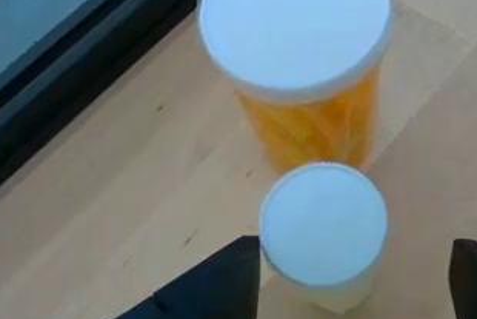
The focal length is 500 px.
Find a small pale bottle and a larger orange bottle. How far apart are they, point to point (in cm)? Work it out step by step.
Small pale bottle: pixel (322, 238), depth ≈ 10.1 cm
Larger orange bottle: pixel (297, 50), depth ≈ 11.3 cm
Gap in the image plane ≈ 4.1 cm
Depth gap = 11.3 - 10.1 = 1.2 cm
Distance = √(gap in the image plane² + depth gap²) = √(4.1² + 1.2²) = 4.3 cm
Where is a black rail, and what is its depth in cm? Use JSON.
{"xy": [0, 127], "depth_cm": 17.2}
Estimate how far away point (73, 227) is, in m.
0.174
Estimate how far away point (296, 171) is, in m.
0.107
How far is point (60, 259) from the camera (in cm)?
17.0
